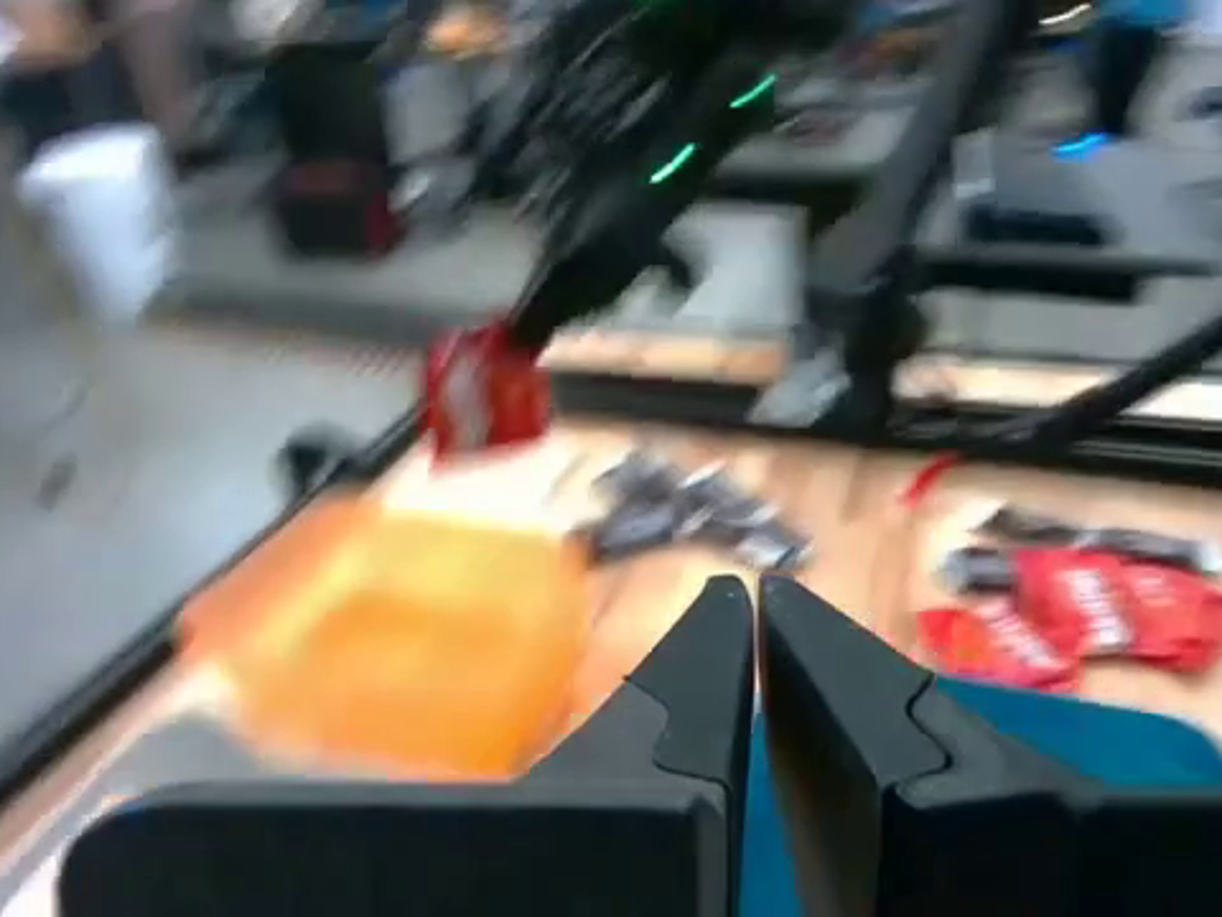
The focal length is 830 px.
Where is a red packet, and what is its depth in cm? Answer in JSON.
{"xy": [986, 648], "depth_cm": 45.6}
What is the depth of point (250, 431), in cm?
259.0
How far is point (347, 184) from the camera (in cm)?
367.6
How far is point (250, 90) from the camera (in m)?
4.163
